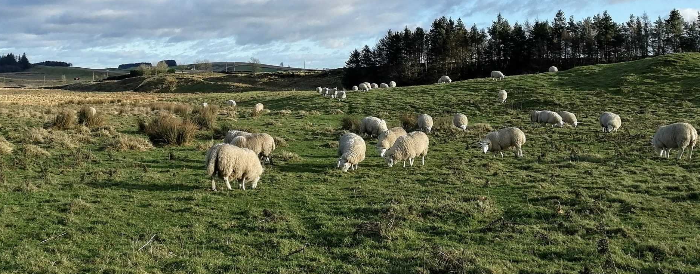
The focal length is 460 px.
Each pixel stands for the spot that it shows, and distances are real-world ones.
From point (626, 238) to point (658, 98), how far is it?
99.7 ft

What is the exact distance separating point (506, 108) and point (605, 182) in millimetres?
20336

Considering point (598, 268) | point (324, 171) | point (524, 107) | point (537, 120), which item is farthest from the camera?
point (524, 107)

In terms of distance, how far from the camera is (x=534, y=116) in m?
25.9

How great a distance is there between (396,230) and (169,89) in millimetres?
79064

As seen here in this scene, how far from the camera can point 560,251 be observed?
734cm

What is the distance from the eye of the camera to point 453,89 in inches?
1613

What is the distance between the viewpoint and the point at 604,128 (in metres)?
21.9

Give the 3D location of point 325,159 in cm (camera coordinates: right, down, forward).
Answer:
(-84, 80, 1614)

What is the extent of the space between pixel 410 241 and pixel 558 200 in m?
4.46

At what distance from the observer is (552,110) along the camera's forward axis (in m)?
31.4

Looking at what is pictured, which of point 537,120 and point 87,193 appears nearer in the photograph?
point 87,193

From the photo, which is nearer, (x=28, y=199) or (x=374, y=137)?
(x=28, y=199)

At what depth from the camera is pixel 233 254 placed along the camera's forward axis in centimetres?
737

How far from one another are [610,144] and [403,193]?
39.1 feet

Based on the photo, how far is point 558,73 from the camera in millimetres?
45475

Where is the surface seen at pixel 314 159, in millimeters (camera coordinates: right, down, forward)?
(-1242, 783, 16276)

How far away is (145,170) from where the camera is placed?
13.5 metres

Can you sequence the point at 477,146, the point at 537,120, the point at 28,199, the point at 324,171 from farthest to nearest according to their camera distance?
the point at 537,120
the point at 477,146
the point at 324,171
the point at 28,199

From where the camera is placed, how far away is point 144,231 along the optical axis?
836cm

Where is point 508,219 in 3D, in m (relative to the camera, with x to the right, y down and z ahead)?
(3.19, 1.66, 9.12)

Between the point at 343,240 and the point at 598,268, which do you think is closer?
the point at 598,268

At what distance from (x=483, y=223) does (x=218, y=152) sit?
6.34m
